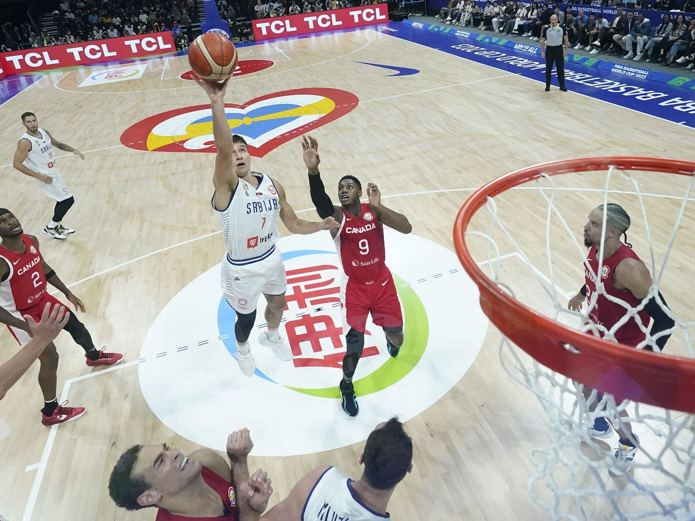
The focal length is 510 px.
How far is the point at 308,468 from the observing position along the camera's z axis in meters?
3.65

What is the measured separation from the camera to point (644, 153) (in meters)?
7.78

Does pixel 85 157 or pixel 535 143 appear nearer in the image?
pixel 535 143

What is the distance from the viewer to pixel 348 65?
1632 centimetres

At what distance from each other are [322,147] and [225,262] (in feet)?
19.7

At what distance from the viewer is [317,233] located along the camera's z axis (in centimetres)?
655

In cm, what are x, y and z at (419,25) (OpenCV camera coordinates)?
(322, -1053, 2262)

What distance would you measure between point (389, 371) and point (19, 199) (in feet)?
25.1

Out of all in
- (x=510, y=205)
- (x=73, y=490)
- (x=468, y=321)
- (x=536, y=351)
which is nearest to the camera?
(x=536, y=351)

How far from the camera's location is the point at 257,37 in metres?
23.1

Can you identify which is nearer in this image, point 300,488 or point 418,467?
point 300,488

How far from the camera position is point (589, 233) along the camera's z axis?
10.2ft

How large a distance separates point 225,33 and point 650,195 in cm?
1965

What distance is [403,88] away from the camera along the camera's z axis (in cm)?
1303

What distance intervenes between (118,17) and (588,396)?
2859cm

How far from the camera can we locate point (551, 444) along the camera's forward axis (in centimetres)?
339

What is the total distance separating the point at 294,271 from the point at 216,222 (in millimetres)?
2025

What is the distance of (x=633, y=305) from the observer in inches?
120

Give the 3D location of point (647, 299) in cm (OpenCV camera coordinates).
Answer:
(162, 21, 270)

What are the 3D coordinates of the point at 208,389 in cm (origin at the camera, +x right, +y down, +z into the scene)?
(-120, 112, 441)

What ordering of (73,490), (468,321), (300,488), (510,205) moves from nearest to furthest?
(300,488)
(73,490)
(468,321)
(510,205)

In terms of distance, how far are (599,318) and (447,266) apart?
2506 millimetres

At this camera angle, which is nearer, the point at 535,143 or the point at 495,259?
the point at 495,259
